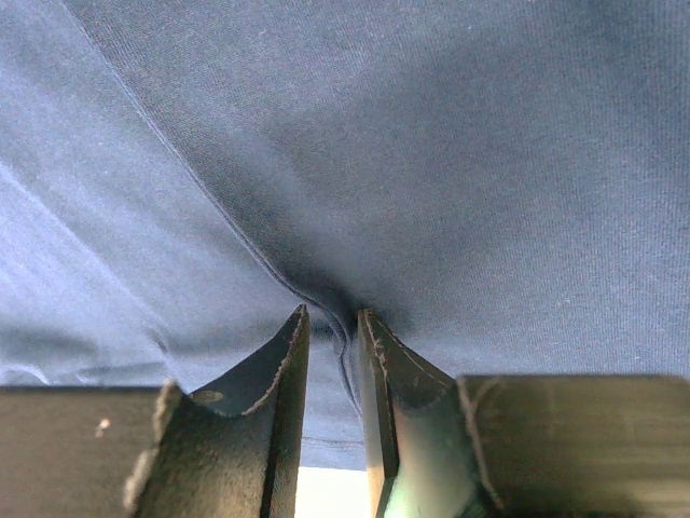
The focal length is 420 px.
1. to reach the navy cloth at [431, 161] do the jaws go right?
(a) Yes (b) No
a
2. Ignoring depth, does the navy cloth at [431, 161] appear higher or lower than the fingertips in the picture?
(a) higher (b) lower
a
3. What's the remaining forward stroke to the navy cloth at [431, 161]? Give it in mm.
7 mm.
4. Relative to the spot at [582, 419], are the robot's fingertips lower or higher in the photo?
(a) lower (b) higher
b
